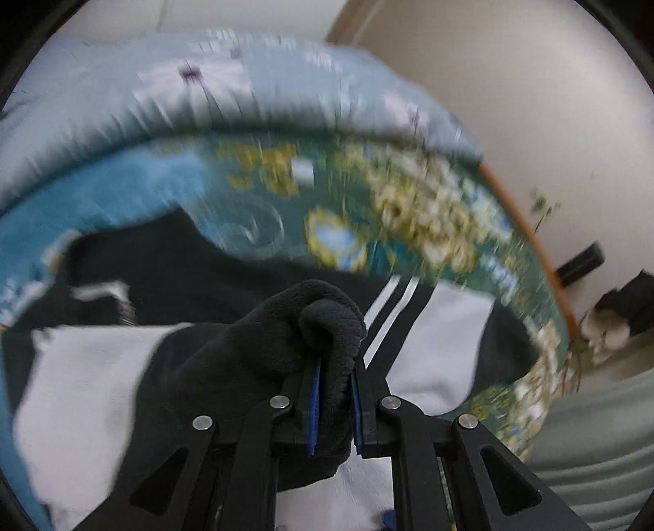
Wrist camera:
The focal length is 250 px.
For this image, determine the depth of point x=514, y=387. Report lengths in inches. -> about 11.8 in
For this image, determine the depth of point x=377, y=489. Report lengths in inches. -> about 6.1 in
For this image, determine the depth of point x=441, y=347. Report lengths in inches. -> about 9.3 in
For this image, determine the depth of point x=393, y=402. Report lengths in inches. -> about 3.1 in
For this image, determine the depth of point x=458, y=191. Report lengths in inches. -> about 19.3 in
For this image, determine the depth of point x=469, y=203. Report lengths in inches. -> about 19.3 in
